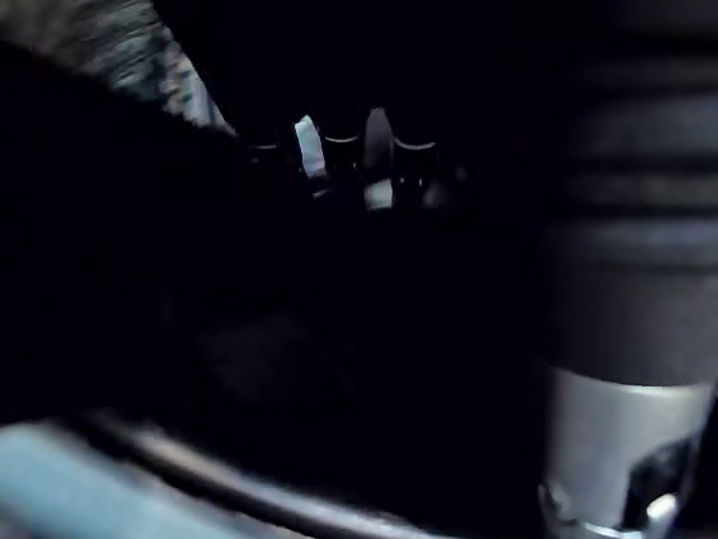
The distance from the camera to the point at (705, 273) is 39 mm.
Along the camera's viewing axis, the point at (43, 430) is 61 mm out.
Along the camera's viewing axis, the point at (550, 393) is 49 mm out.
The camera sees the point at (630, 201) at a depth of 40 mm.
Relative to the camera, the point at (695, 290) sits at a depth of 40 mm.
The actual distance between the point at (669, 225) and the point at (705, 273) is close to 7 mm.
